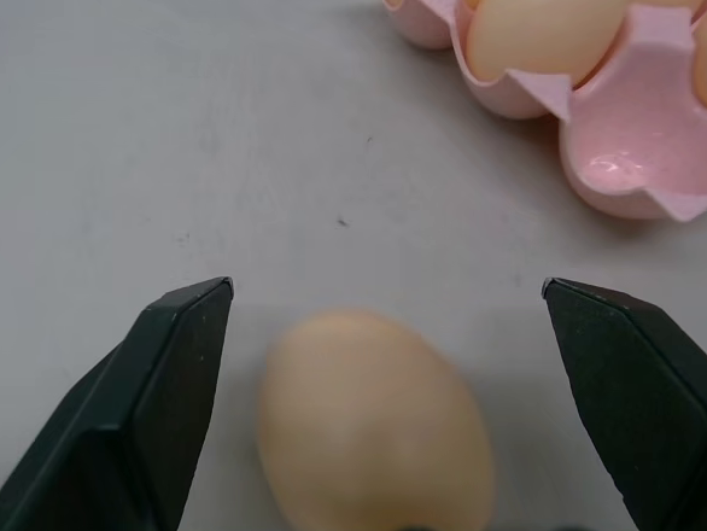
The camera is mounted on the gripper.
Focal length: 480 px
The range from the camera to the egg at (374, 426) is 8.2cm.
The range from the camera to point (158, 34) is 16.7cm.
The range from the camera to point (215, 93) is 15.3cm.
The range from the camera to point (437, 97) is 15.7cm.
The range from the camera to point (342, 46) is 16.8cm.
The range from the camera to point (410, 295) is 11.8cm.
